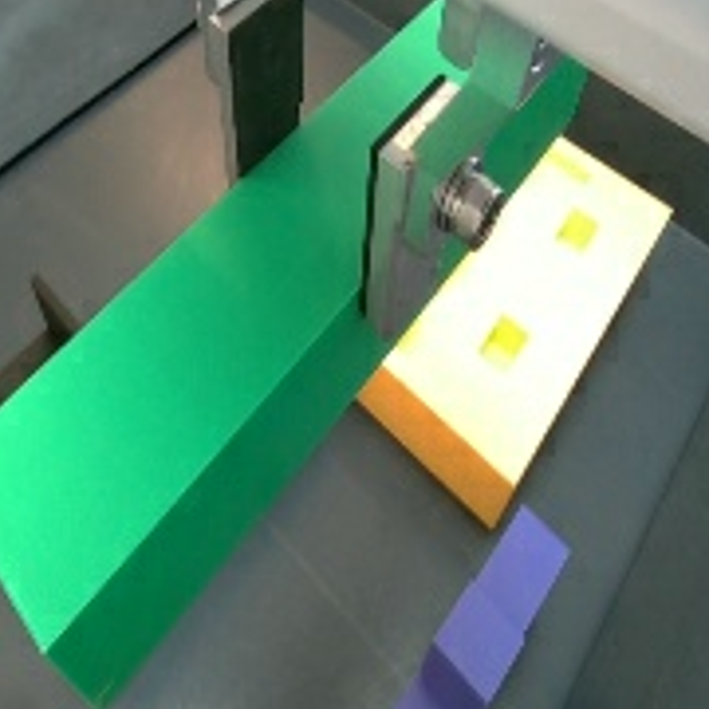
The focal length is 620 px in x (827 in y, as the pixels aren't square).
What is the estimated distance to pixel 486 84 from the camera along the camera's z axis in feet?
0.383

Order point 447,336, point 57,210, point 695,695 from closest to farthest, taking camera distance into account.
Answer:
point 695,695, point 447,336, point 57,210

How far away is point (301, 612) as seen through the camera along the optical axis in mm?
378

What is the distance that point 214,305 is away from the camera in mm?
134

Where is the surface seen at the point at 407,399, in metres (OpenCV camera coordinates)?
(0.033, 0.022, 0.400)

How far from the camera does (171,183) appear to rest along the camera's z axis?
0.531 meters

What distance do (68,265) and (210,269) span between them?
398 millimetres

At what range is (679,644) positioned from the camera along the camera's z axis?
1.155 feet

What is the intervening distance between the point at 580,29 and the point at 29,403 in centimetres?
10.8

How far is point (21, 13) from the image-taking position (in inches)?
20.69

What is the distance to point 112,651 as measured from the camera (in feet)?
0.390

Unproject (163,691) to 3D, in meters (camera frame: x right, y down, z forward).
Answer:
(-0.112, 0.149, 0.349)

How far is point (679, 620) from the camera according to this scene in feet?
1.187

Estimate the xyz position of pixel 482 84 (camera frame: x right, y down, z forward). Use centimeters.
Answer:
(2.4, -3.8, 11.8)

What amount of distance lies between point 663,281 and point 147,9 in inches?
20.05

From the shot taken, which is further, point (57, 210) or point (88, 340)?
point (57, 210)

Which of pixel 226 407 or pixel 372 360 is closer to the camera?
pixel 226 407

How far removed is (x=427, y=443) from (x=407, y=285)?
0.280m

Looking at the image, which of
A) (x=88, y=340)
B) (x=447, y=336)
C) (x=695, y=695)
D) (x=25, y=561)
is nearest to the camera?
(x=25, y=561)

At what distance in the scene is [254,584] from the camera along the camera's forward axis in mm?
383

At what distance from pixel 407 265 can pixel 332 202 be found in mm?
29

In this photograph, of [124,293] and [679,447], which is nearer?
[124,293]
